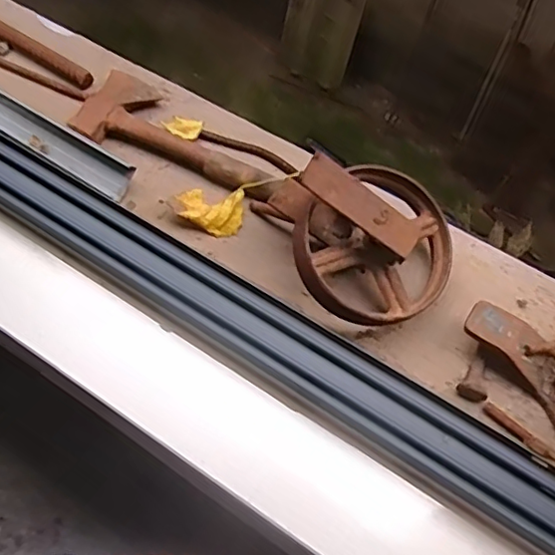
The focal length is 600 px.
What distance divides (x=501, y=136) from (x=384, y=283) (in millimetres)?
1842

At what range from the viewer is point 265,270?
70.3 centimetres

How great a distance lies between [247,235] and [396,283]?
192 millimetres

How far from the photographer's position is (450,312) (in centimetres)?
67.7

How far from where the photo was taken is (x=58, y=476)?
146.8cm

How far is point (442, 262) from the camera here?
66.9 cm

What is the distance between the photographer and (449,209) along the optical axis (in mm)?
2239

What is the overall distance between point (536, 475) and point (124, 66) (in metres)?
0.738

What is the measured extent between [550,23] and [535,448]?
5.942 ft

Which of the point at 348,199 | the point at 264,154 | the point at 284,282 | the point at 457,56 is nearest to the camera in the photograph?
the point at 348,199

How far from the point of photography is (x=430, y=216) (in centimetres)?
68.5

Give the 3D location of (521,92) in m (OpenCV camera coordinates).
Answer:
(0.889, -0.675, 2.134)

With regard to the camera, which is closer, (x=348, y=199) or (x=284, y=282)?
(x=348, y=199)

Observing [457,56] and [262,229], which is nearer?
[262,229]

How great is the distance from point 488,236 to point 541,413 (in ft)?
5.682

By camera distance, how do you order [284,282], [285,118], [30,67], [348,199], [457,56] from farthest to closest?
[285,118] → [457,56] → [30,67] → [284,282] → [348,199]

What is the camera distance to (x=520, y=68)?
2085 millimetres

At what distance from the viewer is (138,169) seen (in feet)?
2.500

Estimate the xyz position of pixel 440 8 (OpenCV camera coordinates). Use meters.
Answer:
(0.583, -0.960, 2.083)

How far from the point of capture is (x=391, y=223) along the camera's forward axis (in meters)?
0.621

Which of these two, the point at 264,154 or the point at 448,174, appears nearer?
the point at 264,154

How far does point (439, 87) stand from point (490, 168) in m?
0.381

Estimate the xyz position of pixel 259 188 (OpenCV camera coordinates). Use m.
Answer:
(-0.022, -0.109, 0.729)
